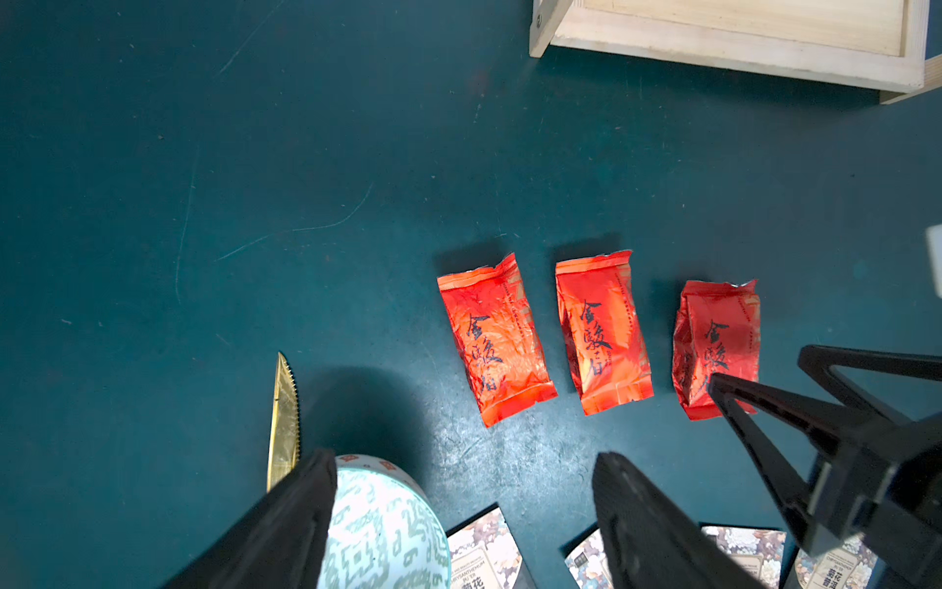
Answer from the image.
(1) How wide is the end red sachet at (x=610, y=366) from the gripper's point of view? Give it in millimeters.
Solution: It measures about 50 millimeters.
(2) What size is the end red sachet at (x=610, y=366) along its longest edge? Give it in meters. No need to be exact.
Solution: Around 0.10 meters, longest side.
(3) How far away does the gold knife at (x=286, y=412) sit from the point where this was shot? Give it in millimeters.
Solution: The camera is 219 millimeters from the gold knife at (x=286, y=412).
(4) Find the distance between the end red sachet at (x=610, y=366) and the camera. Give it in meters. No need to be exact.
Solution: The camera is 0.23 meters from the end red sachet at (x=610, y=366).
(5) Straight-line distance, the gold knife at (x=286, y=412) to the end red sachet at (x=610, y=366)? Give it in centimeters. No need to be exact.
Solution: Estimated: 22 centimeters.
